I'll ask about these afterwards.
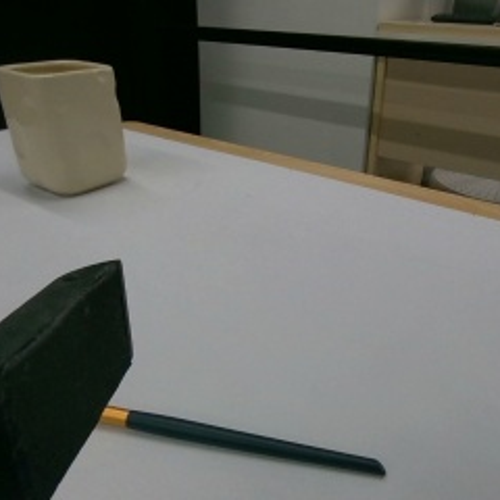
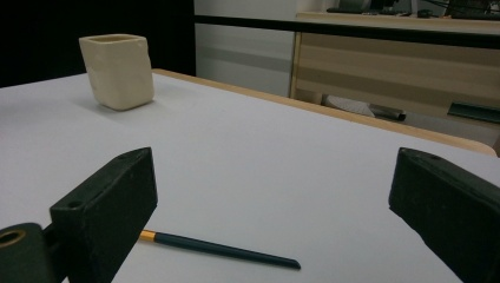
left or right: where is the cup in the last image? left
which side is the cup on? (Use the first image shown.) left
